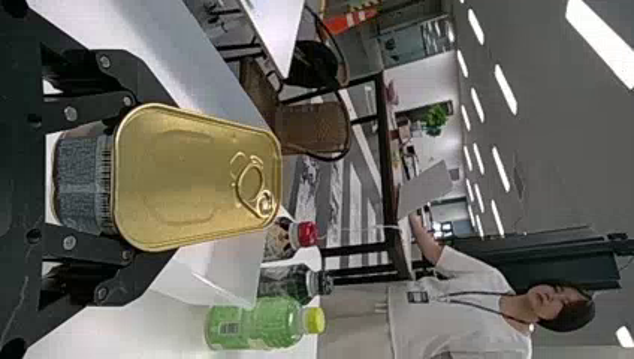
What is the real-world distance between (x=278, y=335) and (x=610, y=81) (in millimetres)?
3862

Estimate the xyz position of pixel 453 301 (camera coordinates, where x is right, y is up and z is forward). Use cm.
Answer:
(58.5, -52.9, 138.1)

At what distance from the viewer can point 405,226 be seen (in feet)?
4.804

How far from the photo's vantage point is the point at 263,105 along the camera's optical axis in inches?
63.92

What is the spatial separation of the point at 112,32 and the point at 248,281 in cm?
33.3

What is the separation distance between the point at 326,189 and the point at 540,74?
3.216 metres

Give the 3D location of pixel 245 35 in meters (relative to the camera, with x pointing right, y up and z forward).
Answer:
(-0.456, 0.916, 2.058)

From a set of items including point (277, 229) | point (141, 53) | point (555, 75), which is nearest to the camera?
point (141, 53)

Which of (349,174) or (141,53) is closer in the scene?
(141,53)

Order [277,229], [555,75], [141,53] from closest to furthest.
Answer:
1. [141,53]
2. [277,229]
3. [555,75]

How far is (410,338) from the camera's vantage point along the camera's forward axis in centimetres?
133.9

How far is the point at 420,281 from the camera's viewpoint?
57.88 inches

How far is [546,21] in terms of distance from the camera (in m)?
3.763

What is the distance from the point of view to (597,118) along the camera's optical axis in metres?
3.178

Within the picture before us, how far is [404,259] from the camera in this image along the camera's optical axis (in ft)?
4.245

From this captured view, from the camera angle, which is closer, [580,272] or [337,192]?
[580,272]

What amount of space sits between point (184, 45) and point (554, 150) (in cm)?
495.4

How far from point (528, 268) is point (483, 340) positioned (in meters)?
0.610

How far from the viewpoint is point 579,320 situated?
1253 mm

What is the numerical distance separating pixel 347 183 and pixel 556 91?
2748 mm

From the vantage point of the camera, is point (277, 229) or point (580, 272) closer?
point (277, 229)

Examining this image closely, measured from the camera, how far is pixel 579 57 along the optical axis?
10.778ft

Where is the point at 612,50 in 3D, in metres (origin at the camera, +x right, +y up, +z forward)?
(2.254, 0.982, 2.456)
